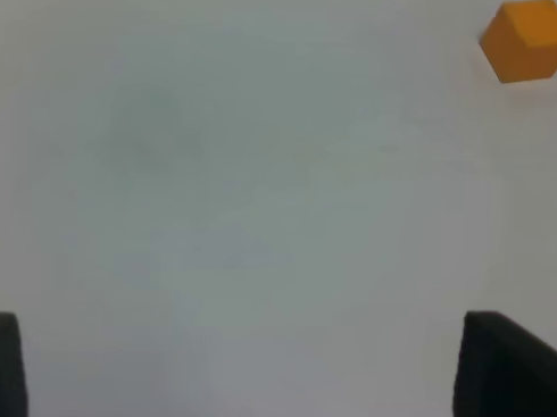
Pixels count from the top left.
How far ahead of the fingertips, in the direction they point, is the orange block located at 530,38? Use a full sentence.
Counting only the direction the gripper points, the orange block located at 530,38 is ahead of the jaw tips by 32.8cm.
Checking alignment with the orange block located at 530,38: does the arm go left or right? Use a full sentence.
For alignment with the orange block located at 530,38, the direction of travel is right.
